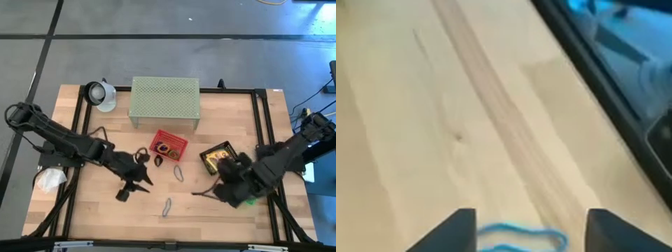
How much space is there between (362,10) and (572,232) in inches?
10.51

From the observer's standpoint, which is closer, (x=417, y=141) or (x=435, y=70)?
(x=417, y=141)

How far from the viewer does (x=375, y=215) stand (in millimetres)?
307

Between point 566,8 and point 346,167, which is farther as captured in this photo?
point 566,8

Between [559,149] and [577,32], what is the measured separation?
132 millimetres

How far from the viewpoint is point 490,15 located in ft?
1.45

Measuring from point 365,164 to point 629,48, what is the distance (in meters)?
1.25

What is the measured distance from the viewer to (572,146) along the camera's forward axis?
36.5 cm

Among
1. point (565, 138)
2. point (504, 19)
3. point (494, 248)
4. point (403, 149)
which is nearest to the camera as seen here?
point (494, 248)

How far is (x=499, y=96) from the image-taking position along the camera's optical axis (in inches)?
15.12

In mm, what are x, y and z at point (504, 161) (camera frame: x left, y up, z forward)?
(0, -26, 347)

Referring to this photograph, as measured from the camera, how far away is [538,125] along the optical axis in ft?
1.22

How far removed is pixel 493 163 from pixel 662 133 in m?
0.12

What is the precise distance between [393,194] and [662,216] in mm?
193

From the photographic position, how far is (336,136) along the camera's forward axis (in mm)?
338

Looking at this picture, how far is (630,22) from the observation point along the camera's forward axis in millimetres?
1534

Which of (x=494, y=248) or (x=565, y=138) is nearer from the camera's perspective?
(x=494, y=248)

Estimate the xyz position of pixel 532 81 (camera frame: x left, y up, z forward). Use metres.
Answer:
(-0.023, 0.037, 0.399)

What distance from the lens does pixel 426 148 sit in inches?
13.52

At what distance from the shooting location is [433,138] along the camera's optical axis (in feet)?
1.15

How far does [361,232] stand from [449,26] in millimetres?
207

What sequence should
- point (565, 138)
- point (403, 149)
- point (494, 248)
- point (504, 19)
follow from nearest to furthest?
point (494, 248), point (403, 149), point (565, 138), point (504, 19)

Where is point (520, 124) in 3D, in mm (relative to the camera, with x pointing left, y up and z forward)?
(-13, 1, 371)
